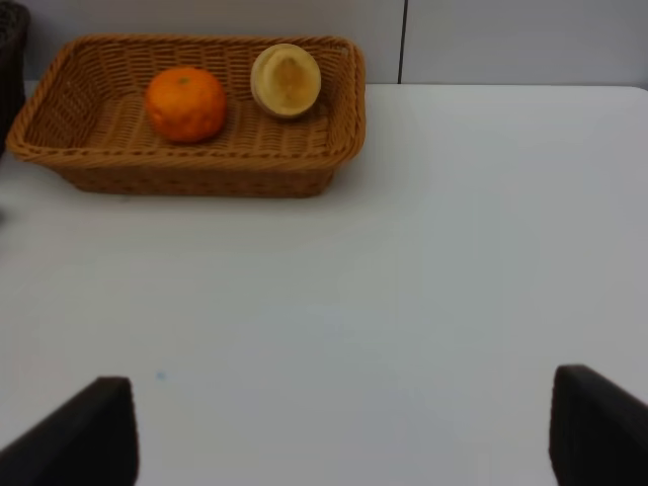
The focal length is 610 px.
> Give an estimate of the distance between the spot at pixel (225, 33) and the spot at pixel (102, 316). (in inches) Write numbers in words.
Fifteen inches
> Looking at this photo, what's the depth of the spot at pixel (102, 316), in inches? Write numbers in words.
Nineteen inches
> I need to know which of the spot at pixel (282, 156) and the spot at pixel (388, 116) is farther from the camera.
The spot at pixel (388, 116)
> How big is the depth gap between the spot at pixel (186, 174) and the spot at pixel (192, 462), in inches? Write numbers in words.
Six inches
> How far from the camera would you say the spot at pixel (225, 33) is, in inches? Write numbers in words.
Twenty-eight inches
> Give the depth of the spot at pixel (514, 174) relative to the camera. (in inches) Write numbers in words.
Twenty-five inches
